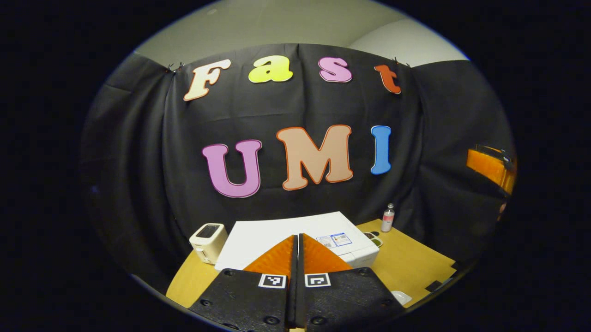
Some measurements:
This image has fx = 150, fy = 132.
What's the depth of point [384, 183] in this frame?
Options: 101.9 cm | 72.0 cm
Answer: 72.0 cm
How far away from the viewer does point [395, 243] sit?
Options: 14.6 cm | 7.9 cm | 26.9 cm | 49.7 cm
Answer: 49.7 cm
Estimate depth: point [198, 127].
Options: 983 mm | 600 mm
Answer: 600 mm
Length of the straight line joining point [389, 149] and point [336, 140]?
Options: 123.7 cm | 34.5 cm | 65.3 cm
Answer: 34.5 cm
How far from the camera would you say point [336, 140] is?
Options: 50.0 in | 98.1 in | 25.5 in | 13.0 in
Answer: 25.5 in
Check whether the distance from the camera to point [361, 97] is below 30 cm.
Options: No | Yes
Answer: No
